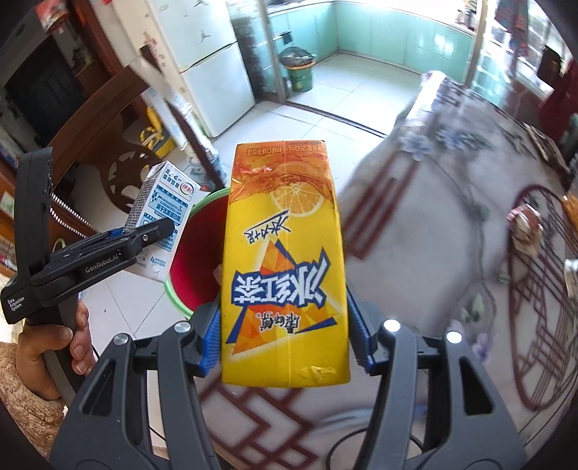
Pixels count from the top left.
est. distance the bin at [195, 253] to the yellow iced tea carton at [285, 274]: 15.2 inches
range delta the spot at [191, 81] minus the yellow iced tea carton at [285, 274]: 39.4 inches
the milk carton at [160, 213] camera distance: 7.2 inches
d(the milk carton at [160, 213], the table at [451, 224]): 12.9 inches
the table at [451, 224] depth (from camera): 8.9 inches
closer: the white fridge at [213, 68] or the bin at [195, 253]: the bin
foreground pick, the spot at [373, 160] vs the spot at [141, 362]: the spot at [141, 362]
closest to lens, the spot at [171, 151] or the spot at [123, 285]: the spot at [123, 285]
